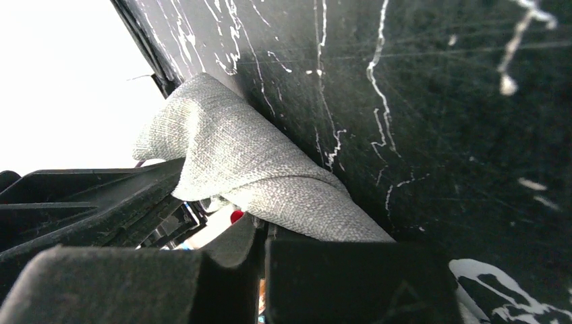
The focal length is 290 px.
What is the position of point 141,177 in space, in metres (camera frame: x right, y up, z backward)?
(-0.065, -0.005, -0.131)

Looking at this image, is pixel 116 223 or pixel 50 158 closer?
pixel 116 223

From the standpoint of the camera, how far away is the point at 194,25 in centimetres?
15.6

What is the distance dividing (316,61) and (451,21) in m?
0.041

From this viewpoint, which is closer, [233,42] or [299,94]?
[299,94]

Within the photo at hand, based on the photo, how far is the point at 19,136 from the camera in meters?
0.493

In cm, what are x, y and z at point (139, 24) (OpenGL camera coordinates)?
(-17.4, 16.5, -34.2)

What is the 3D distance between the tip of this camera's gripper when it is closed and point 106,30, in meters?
0.499

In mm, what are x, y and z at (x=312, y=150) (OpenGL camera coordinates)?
(10, 6, -118)

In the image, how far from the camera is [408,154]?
70 millimetres

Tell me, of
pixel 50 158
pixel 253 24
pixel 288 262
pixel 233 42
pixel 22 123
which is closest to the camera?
pixel 288 262

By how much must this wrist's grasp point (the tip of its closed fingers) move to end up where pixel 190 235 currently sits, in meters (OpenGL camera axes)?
(-0.121, -0.077, -0.242)

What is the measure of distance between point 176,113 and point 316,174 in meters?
0.068

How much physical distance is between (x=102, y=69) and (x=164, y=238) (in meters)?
0.339

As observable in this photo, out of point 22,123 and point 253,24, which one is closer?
point 253,24

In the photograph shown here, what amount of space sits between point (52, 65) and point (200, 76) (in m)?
0.478

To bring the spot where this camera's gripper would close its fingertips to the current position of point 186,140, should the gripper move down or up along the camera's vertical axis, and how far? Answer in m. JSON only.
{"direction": "up", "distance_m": 0.028}

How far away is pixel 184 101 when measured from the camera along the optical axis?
0.126 meters

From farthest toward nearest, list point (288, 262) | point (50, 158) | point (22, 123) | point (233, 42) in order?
point (50, 158) → point (22, 123) → point (233, 42) → point (288, 262)

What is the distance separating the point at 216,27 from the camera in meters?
0.131

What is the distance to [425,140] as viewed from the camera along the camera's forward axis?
62 millimetres

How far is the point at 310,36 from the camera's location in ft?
0.247

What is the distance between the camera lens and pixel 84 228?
105mm

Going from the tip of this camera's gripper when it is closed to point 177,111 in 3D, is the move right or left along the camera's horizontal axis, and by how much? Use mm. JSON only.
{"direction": "left", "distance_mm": 39}

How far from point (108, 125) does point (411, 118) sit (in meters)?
0.638

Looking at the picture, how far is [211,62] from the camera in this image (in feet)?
0.559
